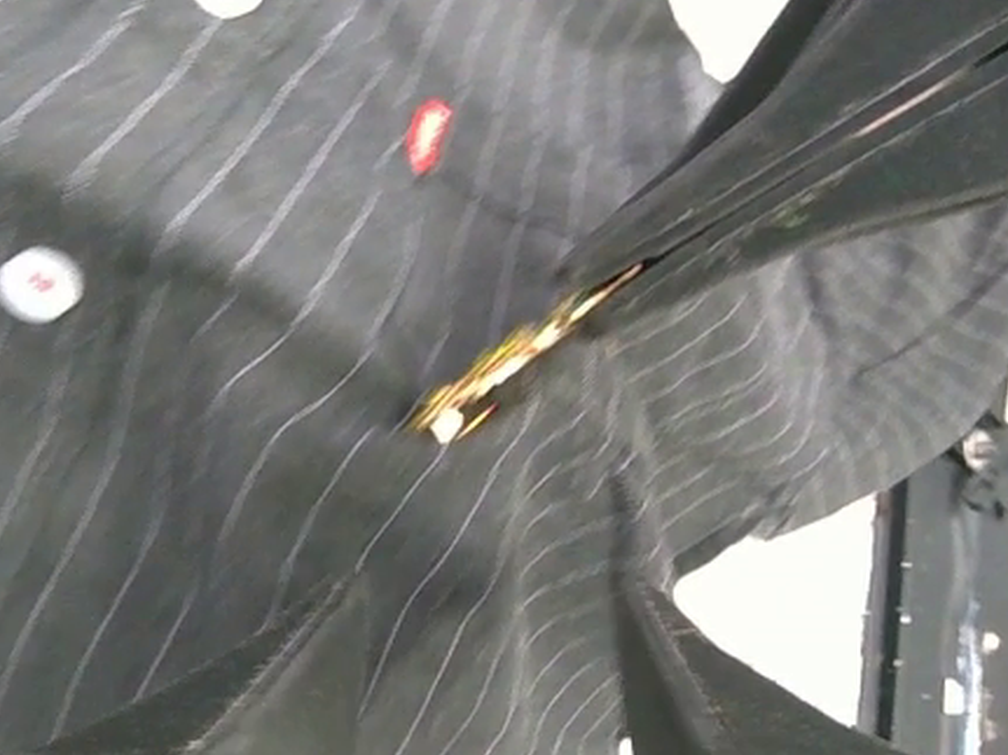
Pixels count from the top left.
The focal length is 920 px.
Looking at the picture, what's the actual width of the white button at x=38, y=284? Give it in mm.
Just about 16 millimeters.
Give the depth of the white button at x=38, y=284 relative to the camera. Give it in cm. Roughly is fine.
About 18 centimeters from the camera.
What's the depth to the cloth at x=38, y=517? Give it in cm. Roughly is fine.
The camera is 17 centimeters from the cloth at x=38, y=517.
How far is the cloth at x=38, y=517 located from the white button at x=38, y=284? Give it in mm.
Straight line: 46 millimeters.
